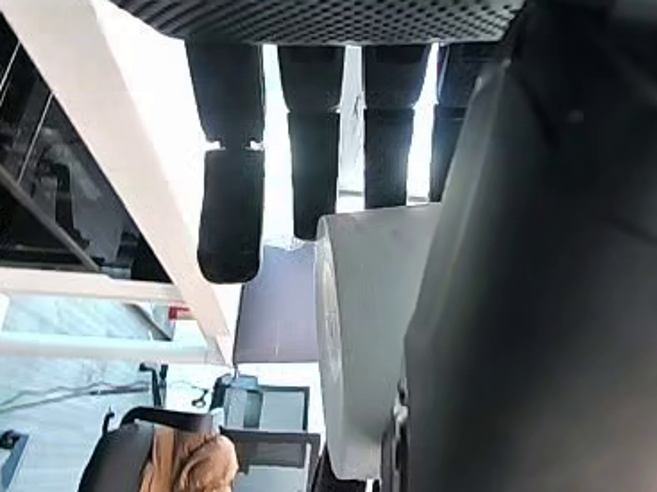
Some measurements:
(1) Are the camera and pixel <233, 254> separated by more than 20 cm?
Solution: no
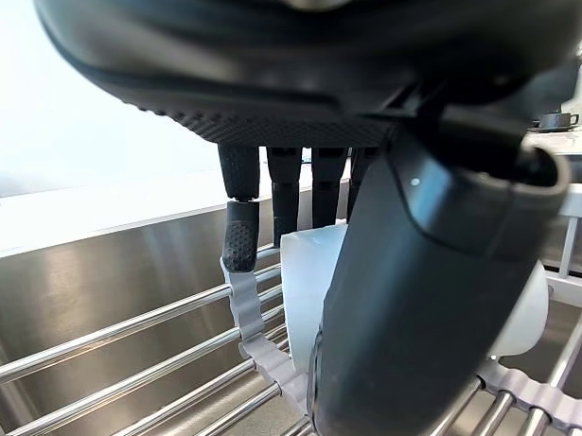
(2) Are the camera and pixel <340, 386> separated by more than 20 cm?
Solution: no
